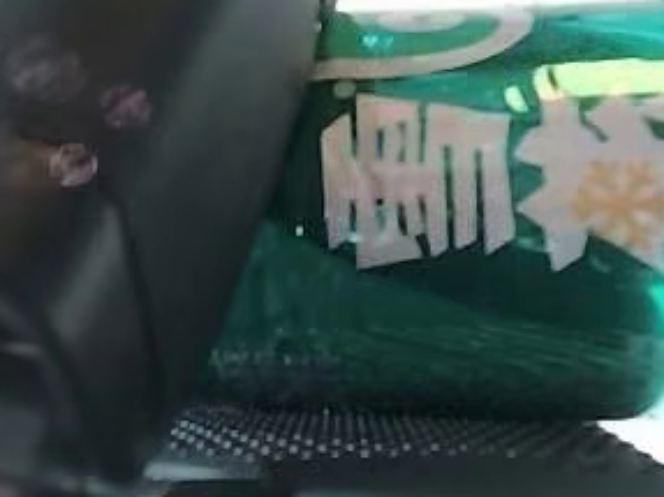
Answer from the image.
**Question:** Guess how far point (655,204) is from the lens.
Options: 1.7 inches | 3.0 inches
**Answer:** 3.0 inches

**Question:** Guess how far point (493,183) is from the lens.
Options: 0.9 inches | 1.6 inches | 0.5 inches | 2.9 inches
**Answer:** 2.9 inches

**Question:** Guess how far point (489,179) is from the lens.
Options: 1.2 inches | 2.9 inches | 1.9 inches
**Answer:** 2.9 inches

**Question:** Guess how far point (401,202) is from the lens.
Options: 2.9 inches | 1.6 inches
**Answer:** 2.9 inches

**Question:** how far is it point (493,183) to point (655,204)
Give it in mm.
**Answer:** 17 millimeters.

